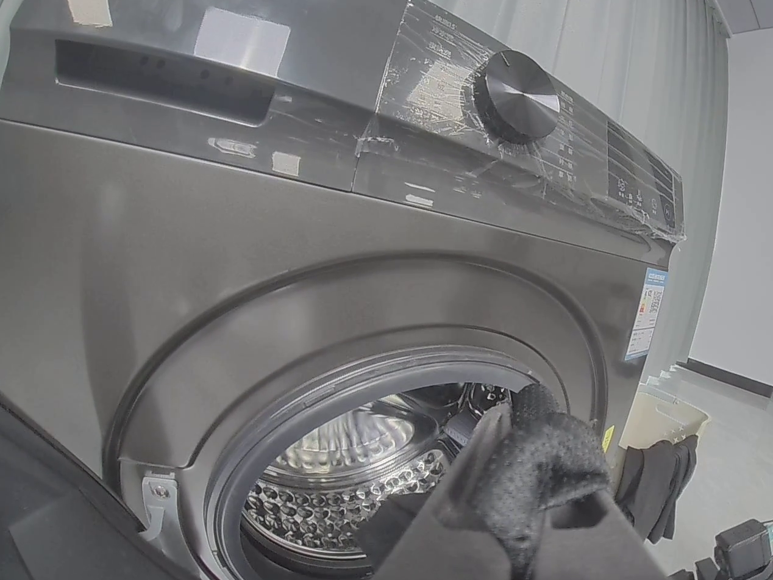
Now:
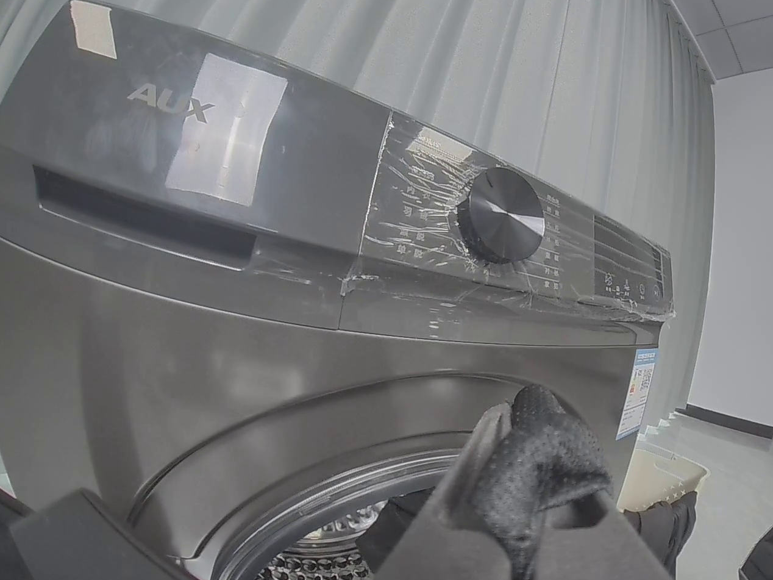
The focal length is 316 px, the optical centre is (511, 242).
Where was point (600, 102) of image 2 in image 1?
[612, 45]
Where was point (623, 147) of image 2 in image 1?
[634, 93]
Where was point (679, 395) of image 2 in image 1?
[680, 349]
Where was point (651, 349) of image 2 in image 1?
[661, 271]
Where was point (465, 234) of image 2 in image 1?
[481, 109]
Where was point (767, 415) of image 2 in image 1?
[767, 374]
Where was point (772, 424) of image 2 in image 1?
[771, 383]
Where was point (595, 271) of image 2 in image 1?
[609, 174]
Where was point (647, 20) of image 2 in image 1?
out of view
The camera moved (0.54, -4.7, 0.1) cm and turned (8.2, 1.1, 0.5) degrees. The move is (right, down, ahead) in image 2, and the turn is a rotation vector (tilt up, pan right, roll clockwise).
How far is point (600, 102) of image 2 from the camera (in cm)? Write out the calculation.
Same point in image 1: (612, 45)
Lens distortion: too large to triangulate
Depth ≈ 120.4 cm
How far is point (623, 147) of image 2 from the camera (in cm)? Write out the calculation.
Same point in image 1: (634, 93)
Lens distortion: too large to triangulate
Depth ≈ 130.5 cm
